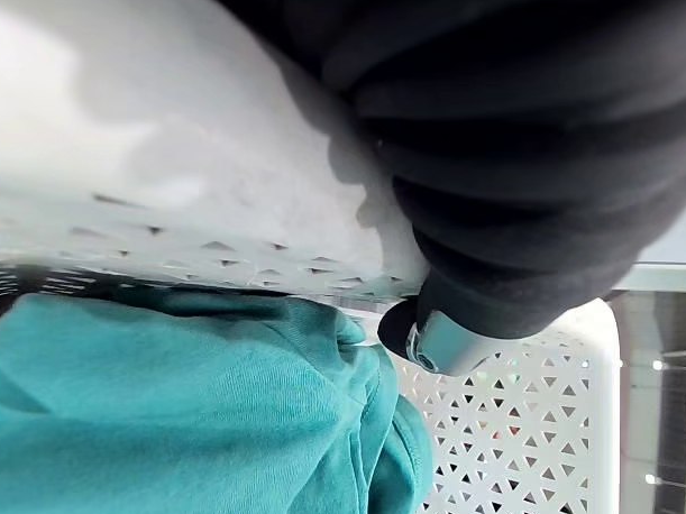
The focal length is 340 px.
**Question:** What's the depth to the spot at pixel (45, 240) (cm)?
**Answer:** 6.5

**Question:** The spot at pixel (120, 393) — depth (cm)?
**Answer:** 8.1

**Question:** Say the depth of the spot at pixel (11, 486). Measure in cm.
**Answer:** 7.0

**Question:** Next, the distance between the spot at pixel (11, 486) and the spot at pixel (517, 361). Measure in cm.
**Answer:** 21.8

**Question:** What's the camera's distance to the spot at pixel (39, 461) (cm)?
**Answer:** 7.4

**Question:** Judge whether the spot at pixel (517, 361) lies more than 10 centimetres away from the camera. Return a boolean.
**Answer:** True

**Question:** Estimate the distance between the camera and the spot at pixel (139, 467). Measure in cm.
**Answer:** 8.1

**Question:** Not the pixel distance, the real one: how far is the spot at pixel (39, 461) from the spot at pixel (3, 370) (cm)?
**Answer:** 2.2

